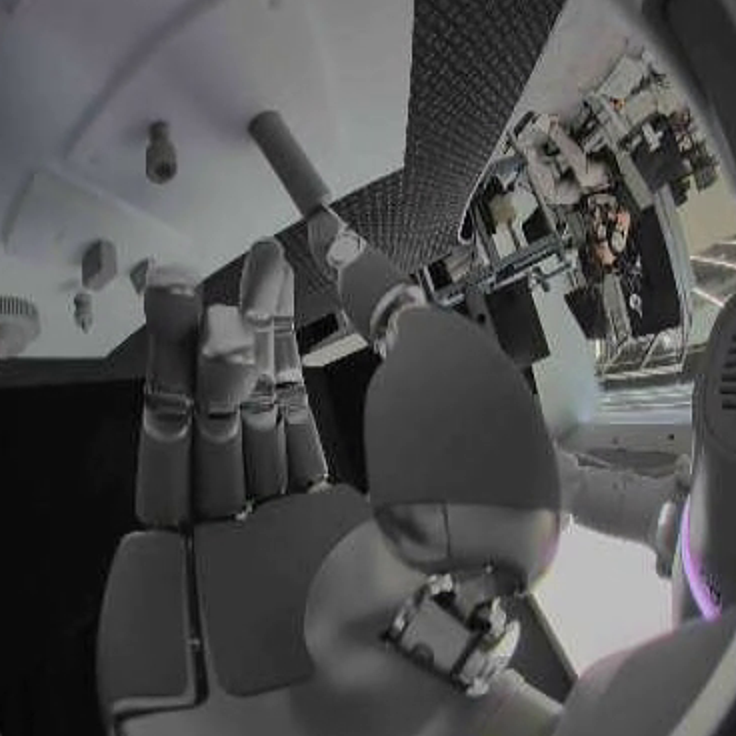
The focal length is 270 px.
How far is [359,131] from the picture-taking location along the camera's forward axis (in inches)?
5.48

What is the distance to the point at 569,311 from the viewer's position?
2.648 meters

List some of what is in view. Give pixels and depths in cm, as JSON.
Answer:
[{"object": "small peg", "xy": [161, 153], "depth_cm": 6.7}, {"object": "board", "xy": [219, 57], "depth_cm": 5.9}, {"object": "grey rod", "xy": [289, 159], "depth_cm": 9.3}]

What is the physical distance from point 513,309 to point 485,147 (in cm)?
100.7

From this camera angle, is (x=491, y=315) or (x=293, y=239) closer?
(x=293, y=239)

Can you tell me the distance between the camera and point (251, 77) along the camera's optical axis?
0.074 meters

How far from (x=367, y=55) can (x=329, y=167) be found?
0.243ft

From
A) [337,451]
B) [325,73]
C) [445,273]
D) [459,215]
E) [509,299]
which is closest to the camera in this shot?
[325,73]

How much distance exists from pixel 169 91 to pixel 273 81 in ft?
0.147

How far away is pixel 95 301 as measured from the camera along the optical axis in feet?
0.453

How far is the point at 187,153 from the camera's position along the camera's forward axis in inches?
3.52

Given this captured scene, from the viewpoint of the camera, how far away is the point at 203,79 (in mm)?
63

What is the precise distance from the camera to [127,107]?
0.169 ft

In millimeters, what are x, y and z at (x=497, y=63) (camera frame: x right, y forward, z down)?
(95, 121, -159)

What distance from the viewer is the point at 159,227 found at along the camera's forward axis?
0.121m

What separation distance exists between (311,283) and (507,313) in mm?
1006

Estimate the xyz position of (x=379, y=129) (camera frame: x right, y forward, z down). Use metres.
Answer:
(0.011, 0.145, -0.123)

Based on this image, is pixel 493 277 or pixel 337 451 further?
pixel 337 451
